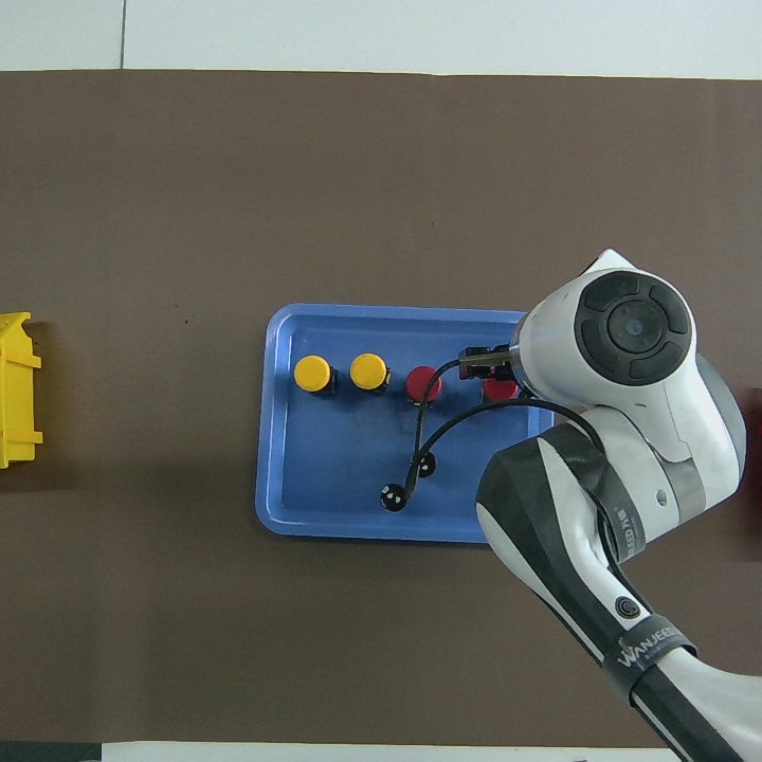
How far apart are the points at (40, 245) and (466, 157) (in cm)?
52.7
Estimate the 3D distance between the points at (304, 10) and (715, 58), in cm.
52.0
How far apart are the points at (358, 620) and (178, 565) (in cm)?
21.8
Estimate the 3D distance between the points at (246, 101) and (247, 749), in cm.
76.1
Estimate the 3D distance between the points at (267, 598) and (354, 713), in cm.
16.2
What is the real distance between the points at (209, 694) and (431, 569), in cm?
28.5
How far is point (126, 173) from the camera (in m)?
0.883
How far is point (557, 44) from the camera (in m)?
0.908
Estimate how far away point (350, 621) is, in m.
0.827
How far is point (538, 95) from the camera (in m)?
0.891
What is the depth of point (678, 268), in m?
0.876
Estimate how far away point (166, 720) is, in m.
0.813
